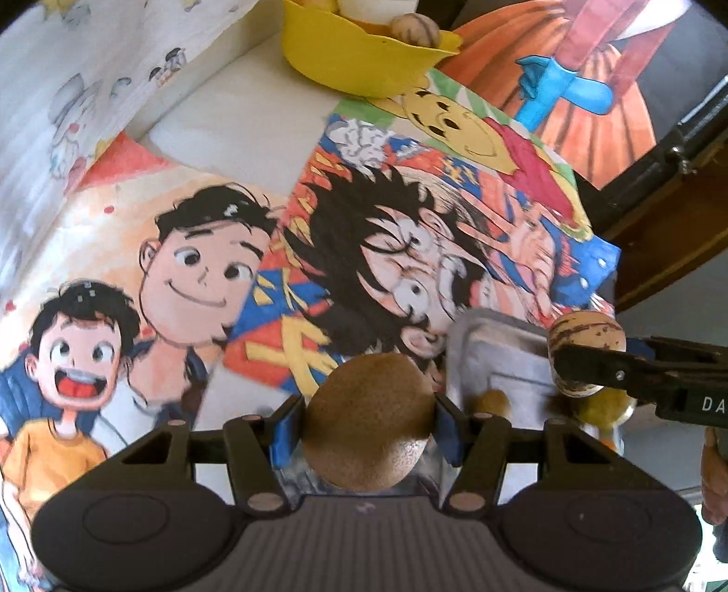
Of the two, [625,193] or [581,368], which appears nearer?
[581,368]

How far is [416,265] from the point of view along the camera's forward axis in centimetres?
25.4

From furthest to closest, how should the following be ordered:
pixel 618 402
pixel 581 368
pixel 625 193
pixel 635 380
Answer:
pixel 625 193
pixel 618 402
pixel 581 368
pixel 635 380

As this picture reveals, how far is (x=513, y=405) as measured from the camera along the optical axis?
22.9cm

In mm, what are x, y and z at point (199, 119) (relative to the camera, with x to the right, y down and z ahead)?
(-142, -155, 245)

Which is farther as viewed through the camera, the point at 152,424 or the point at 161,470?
the point at 152,424

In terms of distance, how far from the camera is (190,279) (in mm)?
186

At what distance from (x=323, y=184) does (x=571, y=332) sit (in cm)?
20.4

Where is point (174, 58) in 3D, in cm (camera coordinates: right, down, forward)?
(-13.2, -16.9, 17.0)

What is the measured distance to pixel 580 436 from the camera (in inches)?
2.94

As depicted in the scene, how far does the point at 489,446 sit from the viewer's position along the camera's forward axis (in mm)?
77

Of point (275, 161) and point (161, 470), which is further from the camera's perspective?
point (275, 161)

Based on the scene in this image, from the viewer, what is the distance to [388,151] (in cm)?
30.3

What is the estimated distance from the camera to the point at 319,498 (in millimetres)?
58

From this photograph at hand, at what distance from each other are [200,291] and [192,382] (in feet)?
0.178

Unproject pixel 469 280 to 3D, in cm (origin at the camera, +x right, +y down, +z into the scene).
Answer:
(8.5, -1.3, 27.0)

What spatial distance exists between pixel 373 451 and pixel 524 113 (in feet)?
2.677

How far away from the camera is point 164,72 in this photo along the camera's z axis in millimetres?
168

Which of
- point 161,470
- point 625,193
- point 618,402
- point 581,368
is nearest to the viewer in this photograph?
point 161,470

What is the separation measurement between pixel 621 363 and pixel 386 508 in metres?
0.146

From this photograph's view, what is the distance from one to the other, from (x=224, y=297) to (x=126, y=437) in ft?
0.320

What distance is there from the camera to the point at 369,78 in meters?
0.296

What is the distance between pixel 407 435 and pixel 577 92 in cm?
82.6
